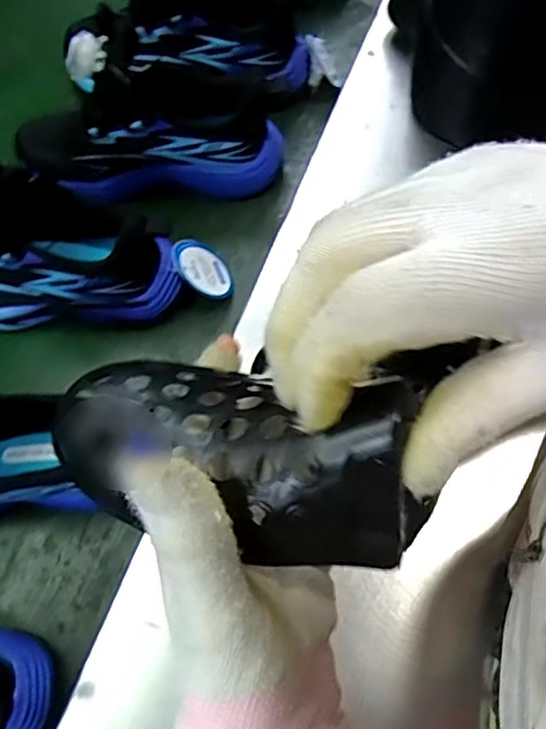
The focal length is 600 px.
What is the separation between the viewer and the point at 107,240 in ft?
1.495

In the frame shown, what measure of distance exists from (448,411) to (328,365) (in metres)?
0.040

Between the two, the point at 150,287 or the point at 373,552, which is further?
the point at 150,287

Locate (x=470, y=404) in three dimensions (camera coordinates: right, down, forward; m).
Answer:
(0.055, 0.011, 0.168)

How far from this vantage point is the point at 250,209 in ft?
1.696

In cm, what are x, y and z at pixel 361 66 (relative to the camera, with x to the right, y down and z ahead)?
(7.8, -26.1, 53.0)

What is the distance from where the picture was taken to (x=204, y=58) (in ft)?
1.629

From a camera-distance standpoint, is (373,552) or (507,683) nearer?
(373,552)

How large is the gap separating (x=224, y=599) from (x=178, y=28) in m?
0.456

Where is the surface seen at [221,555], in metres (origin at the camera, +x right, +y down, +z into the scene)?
(-0.015, 0.056, 0.175)

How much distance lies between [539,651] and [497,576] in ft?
0.238

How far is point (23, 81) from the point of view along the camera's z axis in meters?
0.567

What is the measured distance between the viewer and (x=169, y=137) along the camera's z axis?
1.457 ft

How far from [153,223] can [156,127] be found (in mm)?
85

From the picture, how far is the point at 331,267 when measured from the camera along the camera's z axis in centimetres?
16.2

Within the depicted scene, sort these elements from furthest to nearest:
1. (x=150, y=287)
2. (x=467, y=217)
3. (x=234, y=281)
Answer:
(x=234, y=281)
(x=150, y=287)
(x=467, y=217)

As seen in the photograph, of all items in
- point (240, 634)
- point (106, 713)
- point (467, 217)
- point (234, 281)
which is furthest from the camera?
point (234, 281)

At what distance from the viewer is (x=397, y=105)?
1.680 ft

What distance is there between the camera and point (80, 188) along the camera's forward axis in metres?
0.490

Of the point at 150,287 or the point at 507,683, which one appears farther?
the point at 150,287

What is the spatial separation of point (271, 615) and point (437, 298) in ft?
0.377

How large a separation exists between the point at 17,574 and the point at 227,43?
1.399 feet

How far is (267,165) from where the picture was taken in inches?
18.93
